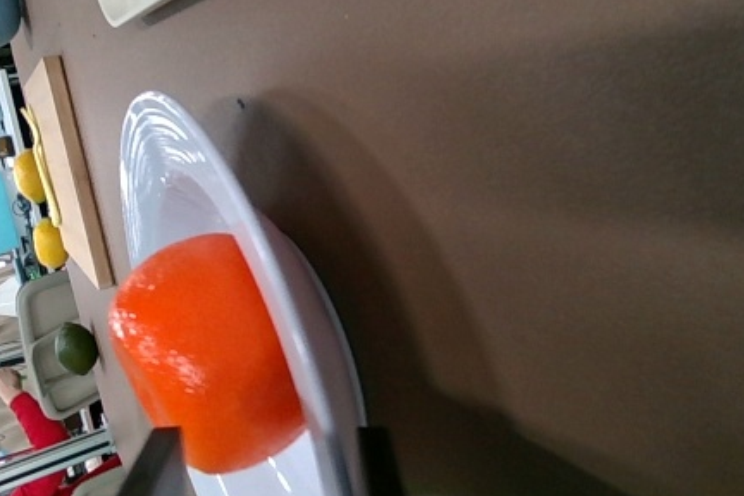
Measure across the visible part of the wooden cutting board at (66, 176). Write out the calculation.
Actual span ≈ 23.8 cm
Edge pixels: (39, 64), (92, 282)
Span in the image = √((92 − 39)² + (282 − 64)²) = 224 px
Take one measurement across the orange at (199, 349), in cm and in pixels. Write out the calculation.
Actual span ≈ 7.2 cm
Edge pixels: (157, 253), (250, 466)
Span in the image = √((250 − 157)² + (466 − 253)²) = 232 px
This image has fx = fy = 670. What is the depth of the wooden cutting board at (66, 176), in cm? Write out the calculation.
Distance from the camera = focal length × actual span ÷ span in the image = 670 × 23.8 ÷ 224 = 71.2 cm
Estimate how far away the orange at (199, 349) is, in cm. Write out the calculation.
Distance from the camera = focal length × actual span ÷ span in the image = 670 × 7.2 ÷ 232 = 20.8 cm
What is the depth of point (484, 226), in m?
0.141
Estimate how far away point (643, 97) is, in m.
0.101
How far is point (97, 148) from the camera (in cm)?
57.8
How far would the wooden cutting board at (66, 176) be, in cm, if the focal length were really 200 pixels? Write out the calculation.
Distance from the camera = focal length × actual span ÷ span in the image = 200 × 23.8 ÷ 224 = 21.2 cm
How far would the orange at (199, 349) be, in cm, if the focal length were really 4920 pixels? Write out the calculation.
Distance from the camera = focal length × actual span ÷ span in the image = 4920 × 7.2 ÷ 232 = 152.7 cm
